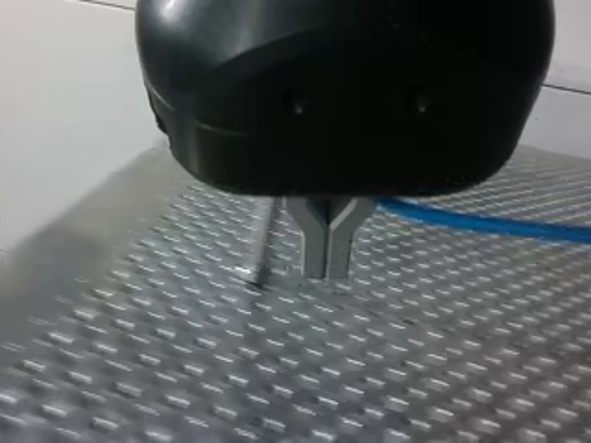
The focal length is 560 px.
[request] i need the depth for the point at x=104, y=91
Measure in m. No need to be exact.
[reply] I'd say 1.26 m.
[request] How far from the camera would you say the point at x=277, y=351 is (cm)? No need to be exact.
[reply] It's 26 cm away.
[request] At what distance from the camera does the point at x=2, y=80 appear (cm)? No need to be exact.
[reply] About 129 cm.
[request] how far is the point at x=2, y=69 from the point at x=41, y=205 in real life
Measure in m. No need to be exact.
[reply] Just about 0.33 m.
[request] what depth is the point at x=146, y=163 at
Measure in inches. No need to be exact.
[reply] 18 in or so.
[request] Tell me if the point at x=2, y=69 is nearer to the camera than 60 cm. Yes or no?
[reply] no
